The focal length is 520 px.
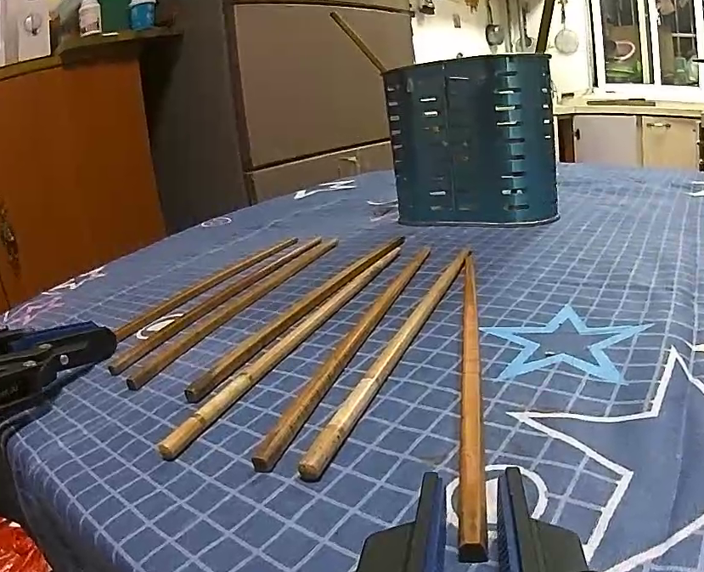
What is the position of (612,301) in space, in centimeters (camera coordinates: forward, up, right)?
(23.2, -0.6, 12.6)

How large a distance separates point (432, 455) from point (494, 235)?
0.860 ft

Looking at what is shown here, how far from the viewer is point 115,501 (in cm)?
15.2

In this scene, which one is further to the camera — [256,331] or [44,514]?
[256,331]

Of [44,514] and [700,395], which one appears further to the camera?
[44,514]

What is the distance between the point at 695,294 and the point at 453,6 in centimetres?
288.5

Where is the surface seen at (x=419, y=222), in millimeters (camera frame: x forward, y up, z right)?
(452, 56, 58)

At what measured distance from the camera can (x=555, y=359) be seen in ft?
0.617

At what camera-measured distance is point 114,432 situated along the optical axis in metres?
0.198

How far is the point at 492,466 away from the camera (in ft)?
0.449

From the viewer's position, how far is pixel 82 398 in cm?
23.6

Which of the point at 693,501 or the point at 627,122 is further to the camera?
the point at 627,122

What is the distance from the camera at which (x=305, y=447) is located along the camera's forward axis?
6.50 inches

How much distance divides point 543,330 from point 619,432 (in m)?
0.081

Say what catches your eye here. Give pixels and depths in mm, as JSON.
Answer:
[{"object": "fridge", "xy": [292, 51], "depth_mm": 1025}]

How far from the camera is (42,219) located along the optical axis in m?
0.908

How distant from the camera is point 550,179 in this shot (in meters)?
0.395

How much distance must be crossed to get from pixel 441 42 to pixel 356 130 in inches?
67.52
